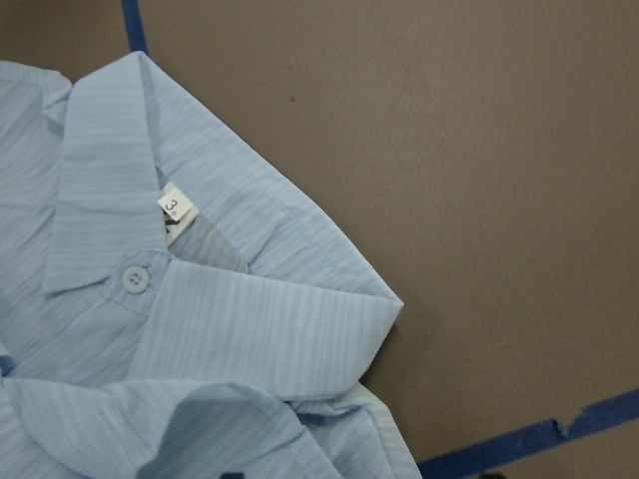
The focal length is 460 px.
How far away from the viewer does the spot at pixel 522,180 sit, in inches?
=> 8.4in
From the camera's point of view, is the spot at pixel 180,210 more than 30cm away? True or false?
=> False
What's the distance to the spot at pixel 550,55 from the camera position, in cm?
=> 23.6cm
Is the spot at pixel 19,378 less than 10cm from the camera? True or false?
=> False
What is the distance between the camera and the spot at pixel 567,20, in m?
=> 0.243m
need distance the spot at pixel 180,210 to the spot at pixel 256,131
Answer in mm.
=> 56mm
